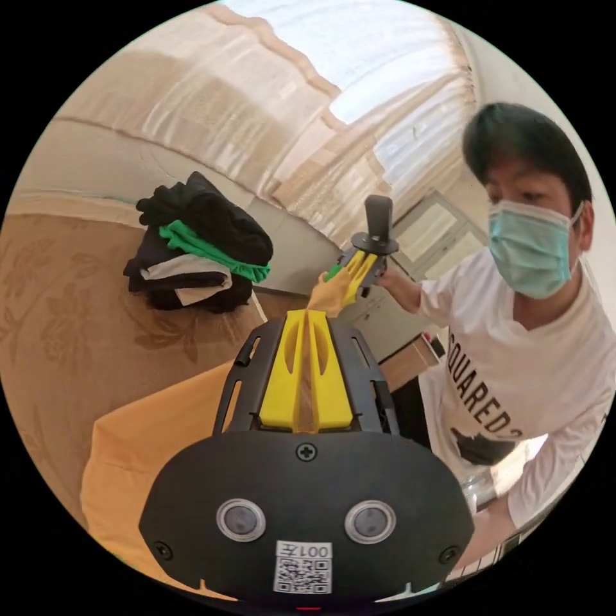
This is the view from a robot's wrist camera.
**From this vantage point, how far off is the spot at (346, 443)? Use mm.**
48 mm

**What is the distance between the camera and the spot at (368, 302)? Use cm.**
175.3 cm

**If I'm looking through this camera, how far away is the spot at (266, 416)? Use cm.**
6.2 cm

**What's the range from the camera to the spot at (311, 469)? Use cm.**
4.1 cm

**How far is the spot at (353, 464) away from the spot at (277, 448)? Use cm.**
2.4 cm

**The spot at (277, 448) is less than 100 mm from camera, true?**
Yes

